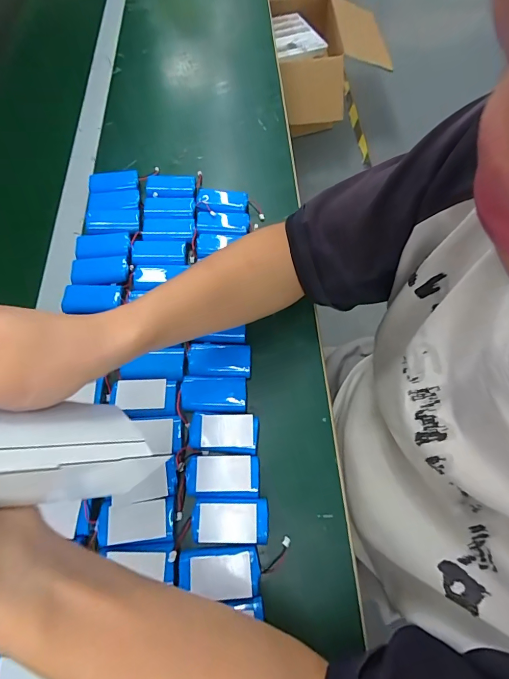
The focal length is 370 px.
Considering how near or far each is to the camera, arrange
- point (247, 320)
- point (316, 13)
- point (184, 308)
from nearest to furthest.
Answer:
point (184, 308) < point (247, 320) < point (316, 13)

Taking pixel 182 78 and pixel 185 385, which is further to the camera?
pixel 182 78

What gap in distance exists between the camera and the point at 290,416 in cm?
40.1

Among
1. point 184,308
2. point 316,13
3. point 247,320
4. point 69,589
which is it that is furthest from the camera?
point 316,13

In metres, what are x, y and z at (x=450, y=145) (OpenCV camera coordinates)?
(0.135, -0.134, 0.251)

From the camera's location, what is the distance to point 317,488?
0.372m

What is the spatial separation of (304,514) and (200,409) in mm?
139

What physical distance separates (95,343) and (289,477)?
0.782 ft

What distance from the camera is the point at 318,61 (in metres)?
1.254

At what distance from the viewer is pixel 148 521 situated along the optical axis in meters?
0.342

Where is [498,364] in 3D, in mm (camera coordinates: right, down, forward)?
(133, 13, 206)

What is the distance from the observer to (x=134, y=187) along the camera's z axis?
1.634ft

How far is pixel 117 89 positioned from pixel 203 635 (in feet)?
2.396

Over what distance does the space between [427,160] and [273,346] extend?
23.5 cm

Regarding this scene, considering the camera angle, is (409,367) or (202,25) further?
(202,25)

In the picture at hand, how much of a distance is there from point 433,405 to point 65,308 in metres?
0.387

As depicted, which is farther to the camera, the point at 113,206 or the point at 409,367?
the point at 113,206

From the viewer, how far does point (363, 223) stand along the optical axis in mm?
311

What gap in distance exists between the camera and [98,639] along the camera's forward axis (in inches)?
7.69

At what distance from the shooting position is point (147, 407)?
1.243 ft

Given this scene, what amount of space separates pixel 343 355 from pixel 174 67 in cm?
60.5

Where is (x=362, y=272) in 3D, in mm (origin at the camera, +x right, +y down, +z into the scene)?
(102, -64, 351)

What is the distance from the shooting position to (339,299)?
41.7cm
